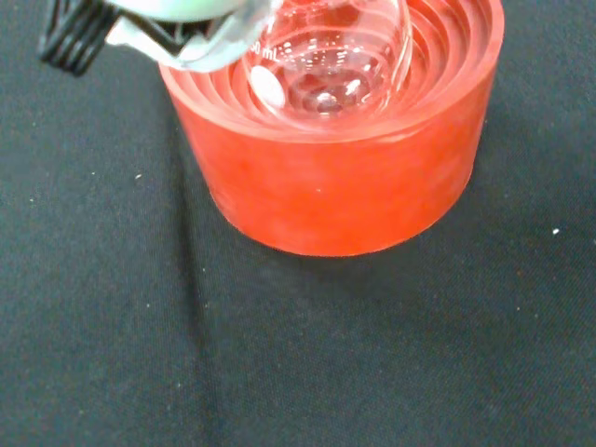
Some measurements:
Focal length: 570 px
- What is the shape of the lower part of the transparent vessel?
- The lower part of the transparent vessel is rounded.
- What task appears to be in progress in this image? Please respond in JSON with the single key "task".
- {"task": "placing a glass flask into a holder or removing it from one"}
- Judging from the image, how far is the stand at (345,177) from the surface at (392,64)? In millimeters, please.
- 39 millimeters
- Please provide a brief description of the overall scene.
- A red, ring-shaped holder with stepped concentric ridges inside rests on a dark cloth flecked with small pale specks. A clear glass vessel with white markings sits within the holder. Part of a pale green and white device with black pieces extends into view at the upper left.
